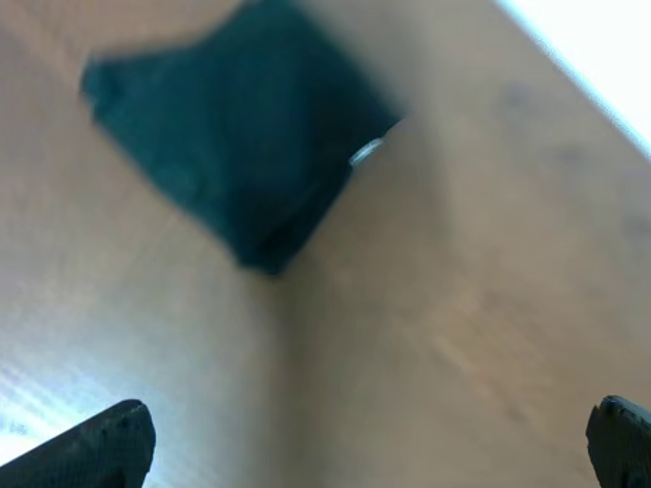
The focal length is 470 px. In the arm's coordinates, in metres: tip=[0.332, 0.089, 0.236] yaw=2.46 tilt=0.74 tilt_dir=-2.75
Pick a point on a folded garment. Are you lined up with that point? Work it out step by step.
Folded garment: at (248, 149)
Going straight down, the gripper lands at: (222, 365)
Offset right in the picture ≈ 0.003 m
Offset up in the picture ≈ 0.145 m
Picture right, in the arm's axes = (cos(yaw), sin(yaw)) = (cos(2.46), sin(2.46)) = (-0.777, 0.630)
Picture up, in the arm's axes = (-sin(yaw), cos(yaw)) = (-0.630, -0.777)
Move = offset right × picture right + offset up × picture up = 0.003 × (-0.777, 0.630) + 0.145 × (-0.630, -0.777) = (-0.094, -0.111) m
Target = tip + move = (0.332, 0.089) + (-0.094, -0.111) = (0.238, -0.022) m
Length of the move = √((-0.094)² + (-0.111)²) = 0.145 m
Lined up (within 0.02 m)? 0.145 ≥ 0.02, so no
